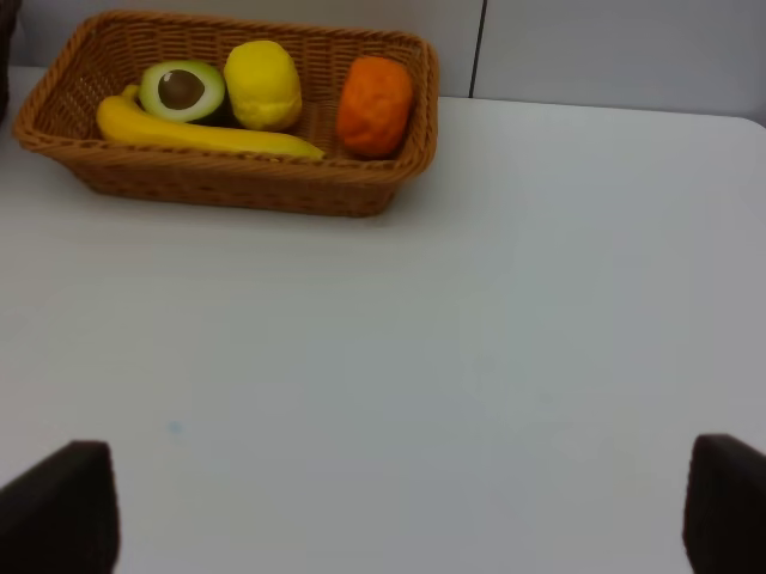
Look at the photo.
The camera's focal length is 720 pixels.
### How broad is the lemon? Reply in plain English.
5.5 cm

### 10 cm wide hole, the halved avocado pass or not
yes

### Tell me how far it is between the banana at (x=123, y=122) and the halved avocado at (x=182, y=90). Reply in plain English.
approx 5.1 cm

